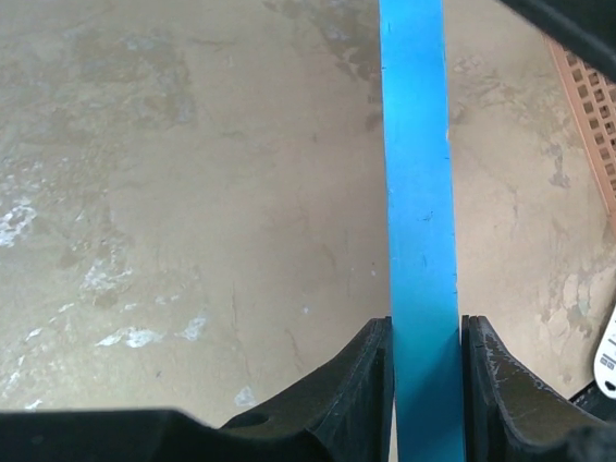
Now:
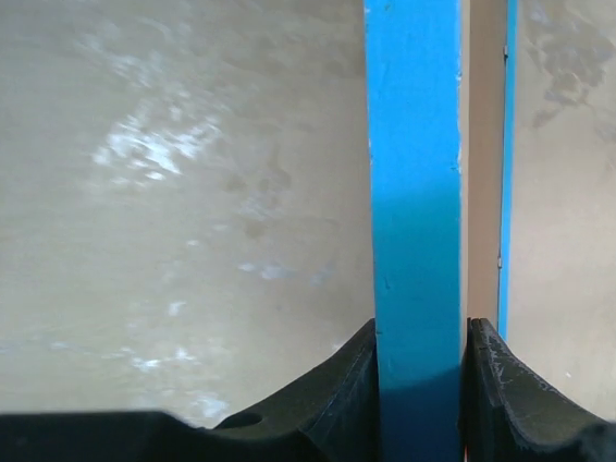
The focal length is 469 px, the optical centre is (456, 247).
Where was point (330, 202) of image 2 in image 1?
[182, 250]
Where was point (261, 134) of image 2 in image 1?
[86, 202]
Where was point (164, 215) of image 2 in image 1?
out of view
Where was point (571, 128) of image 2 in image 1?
hidden
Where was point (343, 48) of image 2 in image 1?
[150, 103]
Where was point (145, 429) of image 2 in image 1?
on the gripper
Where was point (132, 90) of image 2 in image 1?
out of view
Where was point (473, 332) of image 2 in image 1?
on the gripper
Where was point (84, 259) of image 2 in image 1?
out of view
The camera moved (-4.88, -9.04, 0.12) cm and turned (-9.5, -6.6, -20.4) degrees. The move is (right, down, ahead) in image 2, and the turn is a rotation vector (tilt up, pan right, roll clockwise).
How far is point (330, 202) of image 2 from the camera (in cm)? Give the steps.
Same point in image 1: (182, 250)
Lens distortion: small
Corrected for the turn = (182, 250) rotated by (9.5, 6.6, 20.4) degrees = (272, 91)
Parallax in y = 91 - 202 = -111 px
Pixels from centre = 91 - 247 = -156 px
Depth = (focal length * move down - pixels from centre * move ahead) / parallax = (469 * (-9.04) - (-156) * 0.12) / (-111) = (-4239.76 - (-18.72)) / (-111) = -4221.04 / (-111) = 38.0 cm
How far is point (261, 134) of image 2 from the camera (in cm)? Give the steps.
Same point in image 1: (86, 202)
Lens distortion: small
Corrected for the turn = (86, 202) rotated by (9.5, 6.6, 20.4) degrees = (200, 14)
Parallax in y = 14 - 134 = -120 px
Pixels from centre = 14 - 247 = -233 px
Depth = (focal length * move down - pixels from centre * move ahead) / parallax = (469 * (-9.04) - (-233) * 0.12) / (-120) = (-4239.76 - (-27.96)) / (-120) = -4211.8 / (-120) = 35.1 cm
